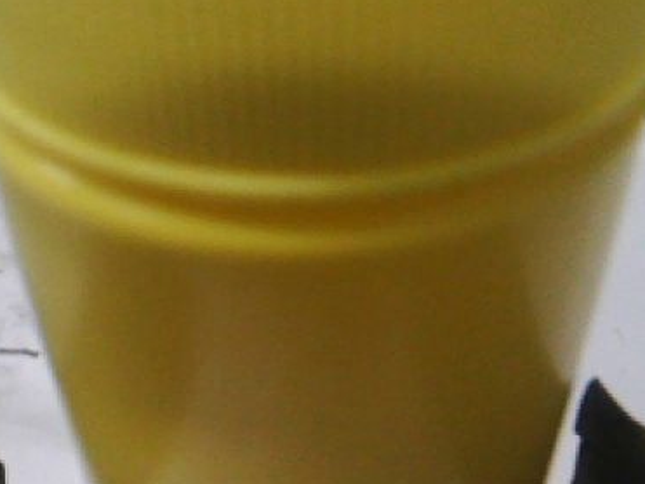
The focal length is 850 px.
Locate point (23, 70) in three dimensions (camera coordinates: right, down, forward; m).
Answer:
(-0.032, -0.019, 0.091)

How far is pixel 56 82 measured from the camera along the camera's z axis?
89mm

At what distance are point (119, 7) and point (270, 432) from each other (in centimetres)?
4.7

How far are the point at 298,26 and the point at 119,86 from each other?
0.064 feet

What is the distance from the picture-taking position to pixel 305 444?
9.4 centimetres

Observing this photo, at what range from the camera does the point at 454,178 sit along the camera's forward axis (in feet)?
0.297

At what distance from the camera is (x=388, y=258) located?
8.7 centimetres

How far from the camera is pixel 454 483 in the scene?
0.106 meters

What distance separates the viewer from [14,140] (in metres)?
0.096

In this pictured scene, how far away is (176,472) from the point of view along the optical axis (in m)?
0.099

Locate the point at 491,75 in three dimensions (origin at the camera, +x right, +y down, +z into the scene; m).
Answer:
(0.017, -0.017, 0.089)

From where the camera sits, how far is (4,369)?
0.777 feet

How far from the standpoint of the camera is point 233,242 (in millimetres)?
84

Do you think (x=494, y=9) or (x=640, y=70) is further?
(x=640, y=70)

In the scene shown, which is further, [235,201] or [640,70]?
[640,70]

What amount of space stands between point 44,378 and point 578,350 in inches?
6.42

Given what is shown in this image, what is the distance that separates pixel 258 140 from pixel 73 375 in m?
0.040

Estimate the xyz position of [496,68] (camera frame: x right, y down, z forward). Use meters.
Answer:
(0.018, -0.018, 0.089)

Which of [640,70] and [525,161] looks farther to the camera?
[640,70]

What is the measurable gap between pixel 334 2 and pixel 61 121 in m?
0.032
